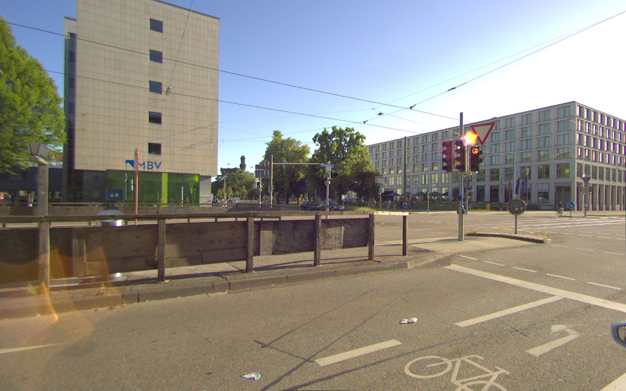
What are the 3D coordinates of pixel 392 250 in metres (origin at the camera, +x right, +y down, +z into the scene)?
(2.00, 1.32, 8.36)

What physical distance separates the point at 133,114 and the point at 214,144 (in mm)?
8848

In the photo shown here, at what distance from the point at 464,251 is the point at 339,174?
177 ft

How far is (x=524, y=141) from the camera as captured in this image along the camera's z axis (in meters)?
78.3

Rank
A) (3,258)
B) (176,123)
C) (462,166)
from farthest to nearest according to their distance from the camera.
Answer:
(176,123), (462,166), (3,258)

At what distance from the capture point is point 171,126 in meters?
36.6

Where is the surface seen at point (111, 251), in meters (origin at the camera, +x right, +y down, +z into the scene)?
(-3.00, 0.76, 4.73)

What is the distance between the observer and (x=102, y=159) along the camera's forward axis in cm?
3331

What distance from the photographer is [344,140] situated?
220 feet

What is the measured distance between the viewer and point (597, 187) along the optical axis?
255 feet

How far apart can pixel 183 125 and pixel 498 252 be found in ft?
119

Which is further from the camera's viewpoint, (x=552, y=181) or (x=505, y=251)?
(x=552, y=181)

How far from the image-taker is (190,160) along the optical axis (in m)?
37.7

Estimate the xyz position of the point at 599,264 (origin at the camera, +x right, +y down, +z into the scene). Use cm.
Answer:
(669, 152, 757)

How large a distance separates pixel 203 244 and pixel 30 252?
87.6 inches

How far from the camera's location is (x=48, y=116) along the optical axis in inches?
1064

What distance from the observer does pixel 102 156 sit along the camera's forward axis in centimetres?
3330

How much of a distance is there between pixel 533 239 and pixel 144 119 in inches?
1454

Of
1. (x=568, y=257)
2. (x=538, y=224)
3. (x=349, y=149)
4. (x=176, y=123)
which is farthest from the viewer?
(x=349, y=149)

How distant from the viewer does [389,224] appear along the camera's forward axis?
17615 mm

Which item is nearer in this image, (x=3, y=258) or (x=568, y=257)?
(x=3, y=258)

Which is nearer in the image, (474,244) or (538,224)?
(474,244)

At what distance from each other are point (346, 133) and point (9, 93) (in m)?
53.2
